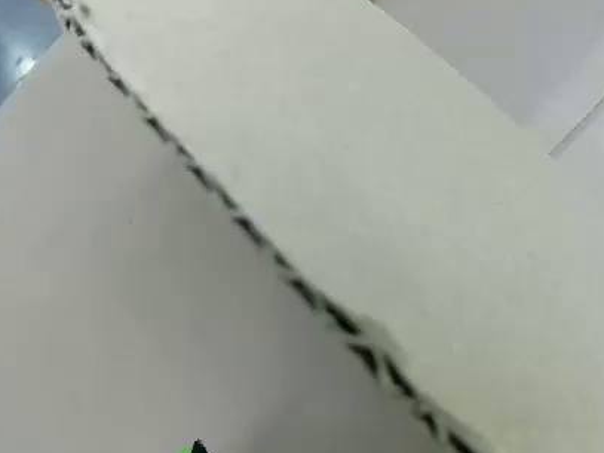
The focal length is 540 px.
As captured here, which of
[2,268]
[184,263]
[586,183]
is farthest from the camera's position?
[2,268]

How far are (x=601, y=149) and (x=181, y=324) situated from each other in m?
0.225

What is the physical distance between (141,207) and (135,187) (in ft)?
0.039

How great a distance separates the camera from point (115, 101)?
297mm

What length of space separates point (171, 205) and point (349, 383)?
0.128 metres

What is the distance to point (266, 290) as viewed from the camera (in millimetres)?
256

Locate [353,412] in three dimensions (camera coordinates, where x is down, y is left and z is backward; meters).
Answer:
(0.085, -0.024, -0.236)

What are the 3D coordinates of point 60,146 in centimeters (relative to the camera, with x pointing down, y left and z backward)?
(-5.0, 14.6, -30.1)

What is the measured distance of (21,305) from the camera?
0.947 ft

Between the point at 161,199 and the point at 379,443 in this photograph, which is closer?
the point at 379,443

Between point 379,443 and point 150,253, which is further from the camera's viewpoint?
point 150,253

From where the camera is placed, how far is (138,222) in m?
0.279

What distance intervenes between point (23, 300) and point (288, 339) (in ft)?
0.542

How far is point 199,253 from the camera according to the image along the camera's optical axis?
26.7 centimetres

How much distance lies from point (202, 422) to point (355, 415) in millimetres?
76

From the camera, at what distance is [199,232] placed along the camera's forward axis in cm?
26.9

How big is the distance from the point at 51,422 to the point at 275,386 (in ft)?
0.454

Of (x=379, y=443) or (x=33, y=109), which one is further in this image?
(x=33, y=109)

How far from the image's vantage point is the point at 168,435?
0.254 meters

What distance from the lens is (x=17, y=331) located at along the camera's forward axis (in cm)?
28.7

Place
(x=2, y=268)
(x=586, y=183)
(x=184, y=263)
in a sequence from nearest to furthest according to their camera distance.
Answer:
(x=586, y=183), (x=184, y=263), (x=2, y=268)

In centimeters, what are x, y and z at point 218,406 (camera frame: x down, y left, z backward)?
(8.8, 4.1, -25.1)

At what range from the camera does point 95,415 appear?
0.266 m
